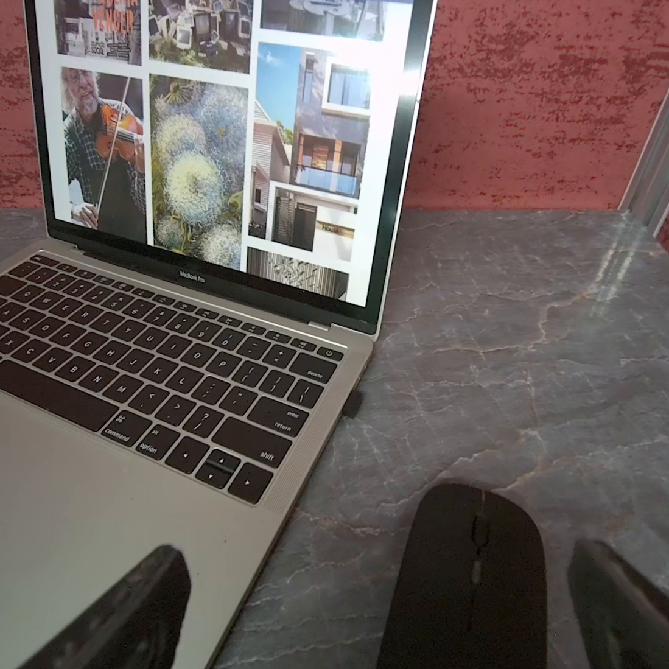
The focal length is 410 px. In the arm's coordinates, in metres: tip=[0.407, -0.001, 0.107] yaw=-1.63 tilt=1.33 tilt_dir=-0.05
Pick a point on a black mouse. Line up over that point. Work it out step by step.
Black mouse: pixel (464, 642)
Going straight down, the gripper lands at: (379, 664)
Error right in the picture ≈ 0.031 m
Error up in the picture ≈ 0.007 m
Picture right, in the arm's axes = (cos(yaw), sin(yaw)) = (cos(-1.63), sin(-1.63)) = (-0.059, -0.998)
Picture up, in the arm's axes = (-sin(yaw), cos(yaw)) = (0.998, -0.059)
Move = error right · picture right + error up · picture up = 0.031 · (-0.059, -0.998) + 0.007 · (0.998, -0.059) = (0.005, -0.031) m
Target = tip + move = (0.407, -0.001) + (0.005, -0.031) = (0.412, -0.032) m
Length of the move = √(0.005² + (-0.031)²) = 0.031 m
Already lined up (within 0.02 m)? 0.031 ≥ 0.02, so no
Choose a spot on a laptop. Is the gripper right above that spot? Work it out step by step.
Laptop: pixel (98, 409)
Going straight down, the gripper lands at: (379, 664)
Error right in the picture ≈ -0.159 m
Error up in the picture ≈ 0.109 m
Picture right, in the arm's axes = (cos(yaw), sin(yaw)) = (cos(-1.63), sin(-1.63)) = (-0.059, -0.998)
Picture up, in the arm's axes = (-sin(yaw), cos(yaw)) = (0.998, -0.059)
Move = error right · picture right + error up · picture up = -0.159 · (-0.059, -0.998) + 0.109 · (0.998, -0.059) = (0.118, 0.152) m
Target = tip + move = (0.407, -0.001) + (0.118, 0.152) = (0.525, 0.151) m
Length of the move = √(0.118² + 0.152²) = 0.192 m
Lined up (within 0.02 m)? 0.192 ≥ 0.02, so no
